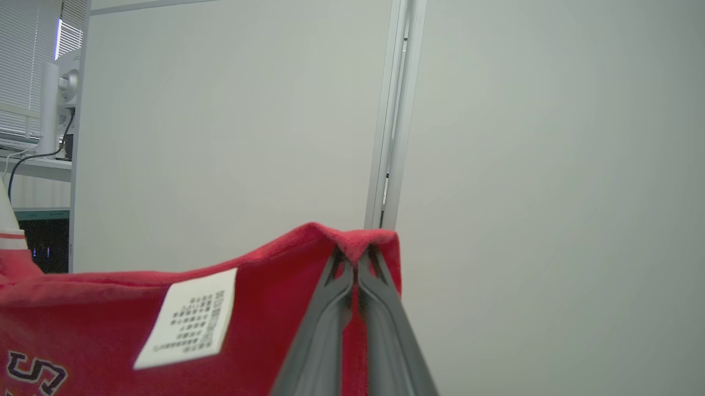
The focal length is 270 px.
Give me the range from the camera to the point at (597,97). A rough figure will do. Use a full sentence. -> Along the camera's viewing axis, the point at (597,97) is 52cm out.
Which of the two, the point at (534,327) or the point at (219,218), is further from the camera? Use a full sentence. -> Checking the point at (534,327) against the point at (219,218), the farther from the camera turns out to be the point at (219,218).
Depth ordering question: the point at (587,67) in front of the point at (113,49) relative to the camera? -> Yes
From the viewpoint of this shot, is the point at (444,289) under 100cm away? -> Yes
The point at (466,208) — depth? A rough figure will do. Use a full sentence. -> As far as I can tell, the point at (466,208) is 58cm from the camera.
